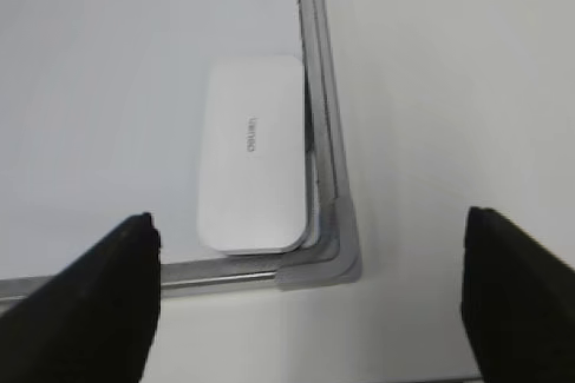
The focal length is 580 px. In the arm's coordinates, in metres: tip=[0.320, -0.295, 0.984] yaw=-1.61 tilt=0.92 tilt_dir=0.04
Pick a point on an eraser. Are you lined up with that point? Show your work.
Eraser: pixel (249, 153)
Spot straight below the gripper: (343, 364)
Error right in the image ≈ -0.048 m
Error up in the image ≈ 0.111 m
Image right, in the arm's axes = (cos(yaw), sin(yaw)) = (cos(-1.61), sin(-1.61)) = (-0.039, -0.999)
Image up, in the arm's axes = (-sin(yaw), cos(yaw)) = (0.999, -0.039)
Move = error right × image right + error up × image up = -0.048 × (-0.039, -0.999) + 0.111 × (0.999, -0.039) = (0.113, 0.044) m
New position = tip + move = (0.320, -0.295) + (0.113, 0.044) = (0.433, -0.251) m
Length of the move = √(0.113² + 0.044²) = 0.121 m
Lined up (within 0.02 m)? 0.121 ≥ 0.02, so no
